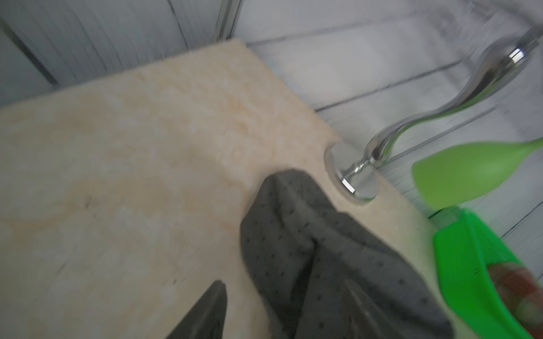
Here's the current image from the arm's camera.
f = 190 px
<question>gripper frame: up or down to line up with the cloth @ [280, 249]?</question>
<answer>Down.</answer>
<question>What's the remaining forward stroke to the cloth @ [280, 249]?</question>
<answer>4.2 in.</answer>
